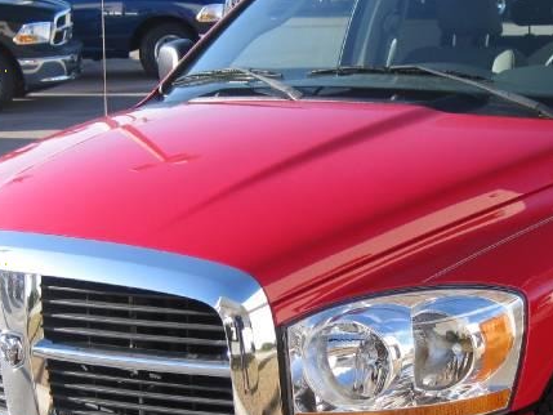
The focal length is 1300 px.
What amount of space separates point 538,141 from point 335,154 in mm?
523

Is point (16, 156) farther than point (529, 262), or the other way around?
point (16, 156)

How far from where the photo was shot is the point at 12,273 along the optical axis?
9.41 ft

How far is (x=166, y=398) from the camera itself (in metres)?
2.75

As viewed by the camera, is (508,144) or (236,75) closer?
(508,144)

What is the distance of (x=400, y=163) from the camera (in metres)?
3.17

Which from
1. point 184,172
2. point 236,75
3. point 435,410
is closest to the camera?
point 435,410

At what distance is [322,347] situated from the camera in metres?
2.64

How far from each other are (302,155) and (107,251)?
0.67 metres

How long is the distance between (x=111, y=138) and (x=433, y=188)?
3.39 feet

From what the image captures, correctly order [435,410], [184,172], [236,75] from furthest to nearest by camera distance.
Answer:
[236,75] → [184,172] → [435,410]

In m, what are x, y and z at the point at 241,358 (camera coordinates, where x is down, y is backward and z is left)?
(0.30, -2.61, 0.07)

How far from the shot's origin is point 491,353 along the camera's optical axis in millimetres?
2697

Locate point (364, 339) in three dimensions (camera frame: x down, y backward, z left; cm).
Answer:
(27, -266, -18)

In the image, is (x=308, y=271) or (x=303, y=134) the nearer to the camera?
(x=308, y=271)

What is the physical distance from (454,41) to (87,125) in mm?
1140

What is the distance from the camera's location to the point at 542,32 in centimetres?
393

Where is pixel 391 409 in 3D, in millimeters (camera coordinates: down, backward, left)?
(416, -2653, -236)

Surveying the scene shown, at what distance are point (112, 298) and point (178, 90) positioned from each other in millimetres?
1642

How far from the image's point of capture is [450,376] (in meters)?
2.67

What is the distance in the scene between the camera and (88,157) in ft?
11.2

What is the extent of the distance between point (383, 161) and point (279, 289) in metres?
0.66

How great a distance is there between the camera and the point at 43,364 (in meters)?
2.86
